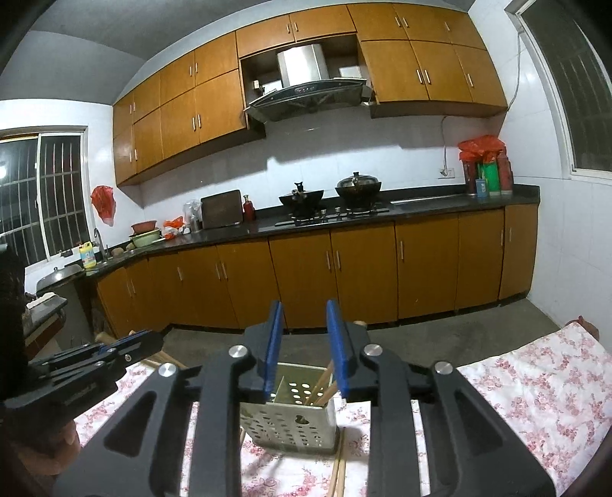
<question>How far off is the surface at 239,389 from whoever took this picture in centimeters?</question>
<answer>7 cm</answer>
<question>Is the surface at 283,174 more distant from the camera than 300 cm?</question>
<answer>No</answer>
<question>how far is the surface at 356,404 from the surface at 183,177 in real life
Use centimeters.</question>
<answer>236 cm</answer>
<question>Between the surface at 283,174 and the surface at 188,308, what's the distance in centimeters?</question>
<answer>135 cm</answer>
